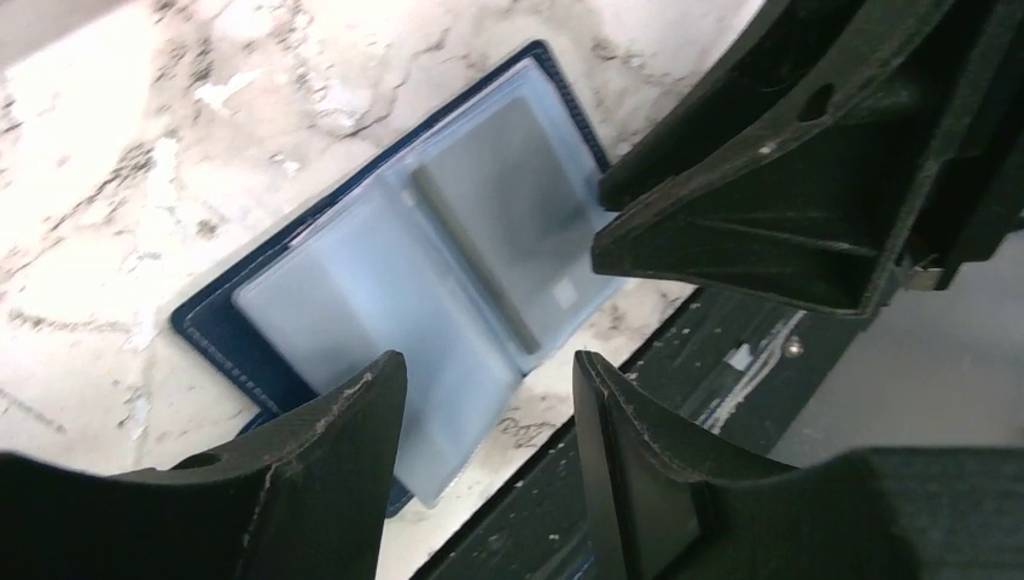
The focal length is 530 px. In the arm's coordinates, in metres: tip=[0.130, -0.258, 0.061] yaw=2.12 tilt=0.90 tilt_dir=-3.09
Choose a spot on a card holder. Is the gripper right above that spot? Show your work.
Card holder: pixel (403, 268)
Spot straight below the gripper: (438, 339)
Error right in the picture ≈ -0.012 m
Error up in the picture ≈ 0.025 m
Picture right, in the arm's axes = (cos(yaw), sin(yaw)) = (cos(2.12), sin(2.12)) = (-0.522, 0.853)
Picture up, in the arm's axes = (-sin(yaw), cos(yaw)) = (-0.853, -0.522)
Move = error right · picture right + error up · picture up = -0.012 · (-0.522, 0.853) + 0.025 · (-0.853, -0.522) = (-0.015, -0.023) m
Target = tip + move = (0.130, -0.258) + (-0.015, -0.023) = (0.115, -0.281) m
Length of the move = √((-0.015)² + (-0.023)²) = 0.027 m
Lined up (within 0.02 m)? 0.027 ≥ 0.02, so no
